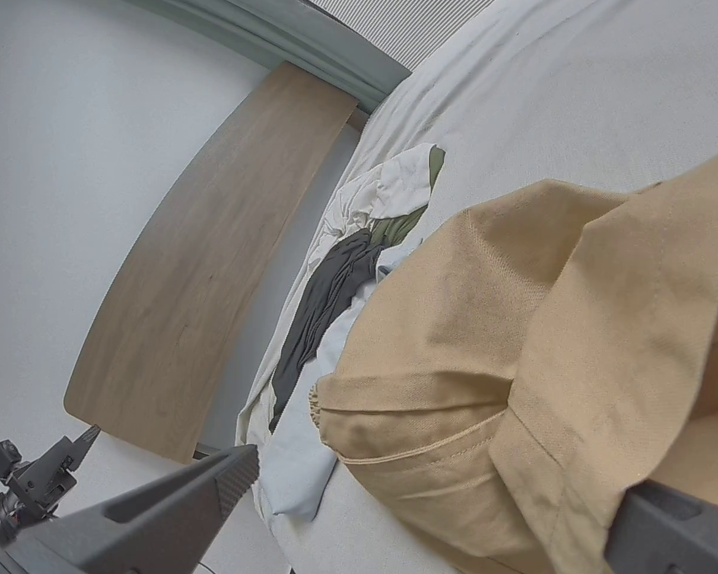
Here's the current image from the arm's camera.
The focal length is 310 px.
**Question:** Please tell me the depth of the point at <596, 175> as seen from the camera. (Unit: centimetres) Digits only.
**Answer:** 18.5

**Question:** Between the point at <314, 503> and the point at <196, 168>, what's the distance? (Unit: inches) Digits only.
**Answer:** 39.7

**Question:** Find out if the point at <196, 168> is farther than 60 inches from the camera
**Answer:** No.

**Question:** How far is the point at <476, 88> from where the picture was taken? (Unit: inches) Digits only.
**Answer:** 17.4

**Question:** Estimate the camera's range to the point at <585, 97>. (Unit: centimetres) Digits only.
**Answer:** 21.7

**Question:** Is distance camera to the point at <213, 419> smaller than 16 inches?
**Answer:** No.

